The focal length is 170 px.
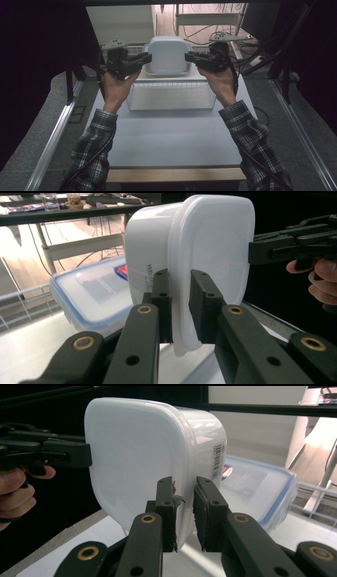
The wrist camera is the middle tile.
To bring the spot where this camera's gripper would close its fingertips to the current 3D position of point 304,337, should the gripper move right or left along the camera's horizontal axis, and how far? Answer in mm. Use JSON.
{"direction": "right", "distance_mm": 41}

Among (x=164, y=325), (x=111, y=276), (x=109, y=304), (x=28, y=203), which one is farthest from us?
(x=28, y=203)

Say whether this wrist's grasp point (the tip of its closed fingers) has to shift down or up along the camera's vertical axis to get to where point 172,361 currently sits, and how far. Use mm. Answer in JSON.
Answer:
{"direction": "down", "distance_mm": 171}

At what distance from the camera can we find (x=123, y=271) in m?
0.247

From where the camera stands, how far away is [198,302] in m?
0.092

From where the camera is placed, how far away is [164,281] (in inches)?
3.93

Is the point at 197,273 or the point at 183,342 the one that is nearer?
the point at 197,273

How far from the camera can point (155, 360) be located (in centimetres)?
5.3

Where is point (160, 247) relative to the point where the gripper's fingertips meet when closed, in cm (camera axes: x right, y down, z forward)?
(-1.7, -3.9, 2.5)

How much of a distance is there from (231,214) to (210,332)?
0.408ft

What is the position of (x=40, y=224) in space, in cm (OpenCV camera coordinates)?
(-95.3, -47.6, 127.4)

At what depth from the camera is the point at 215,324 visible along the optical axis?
0.281 ft

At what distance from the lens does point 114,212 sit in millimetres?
1055

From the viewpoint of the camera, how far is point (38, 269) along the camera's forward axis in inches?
70.22

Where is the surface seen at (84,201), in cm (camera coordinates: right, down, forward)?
(-58.3, -60.9, 119.9)

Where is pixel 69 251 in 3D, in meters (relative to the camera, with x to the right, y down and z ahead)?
(-0.867, -0.324, 1.512)

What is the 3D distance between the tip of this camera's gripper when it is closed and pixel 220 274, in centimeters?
8.9

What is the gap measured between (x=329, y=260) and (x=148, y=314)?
0.666 ft

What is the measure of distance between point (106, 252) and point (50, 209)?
3.673 ft

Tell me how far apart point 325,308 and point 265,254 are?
0.119 m

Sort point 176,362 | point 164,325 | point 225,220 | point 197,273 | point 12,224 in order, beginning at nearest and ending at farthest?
1. point 164,325
2. point 197,273
3. point 225,220
4. point 176,362
5. point 12,224

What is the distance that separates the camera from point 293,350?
0.061 meters

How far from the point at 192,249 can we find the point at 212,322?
0.217 ft

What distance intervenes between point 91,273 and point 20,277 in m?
1.921

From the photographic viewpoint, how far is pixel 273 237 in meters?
0.188

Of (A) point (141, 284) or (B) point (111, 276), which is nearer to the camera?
(A) point (141, 284)

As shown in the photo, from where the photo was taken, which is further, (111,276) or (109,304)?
(111,276)
